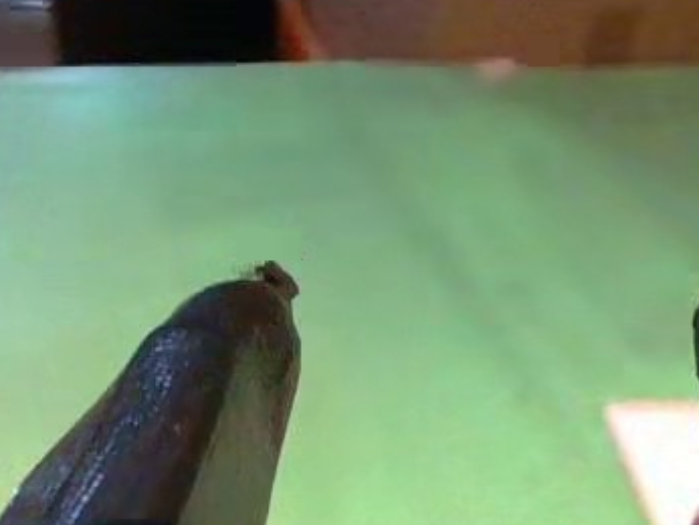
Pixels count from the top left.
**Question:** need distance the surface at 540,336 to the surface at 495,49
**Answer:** approx. 30.3cm

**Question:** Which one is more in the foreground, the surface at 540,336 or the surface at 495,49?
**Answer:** the surface at 540,336

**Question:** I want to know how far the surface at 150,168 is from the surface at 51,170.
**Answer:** approx. 4.9cm

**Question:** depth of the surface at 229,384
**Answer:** approx. 7.5cm

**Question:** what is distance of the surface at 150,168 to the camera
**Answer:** approx. 45.2cm

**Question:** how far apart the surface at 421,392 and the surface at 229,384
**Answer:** approx. 27.1cm

